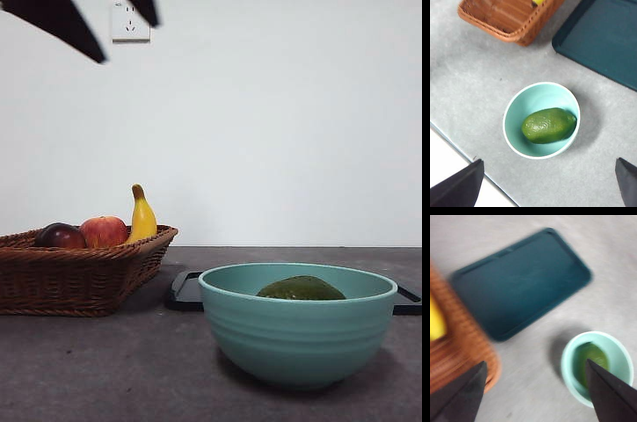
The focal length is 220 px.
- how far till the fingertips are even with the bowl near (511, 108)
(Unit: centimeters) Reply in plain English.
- In the gripper's forward direction, the gap from the tips to the bowl near (511, 108) measures 22.2 centimeters.
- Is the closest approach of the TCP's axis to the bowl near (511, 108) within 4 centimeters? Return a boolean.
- False
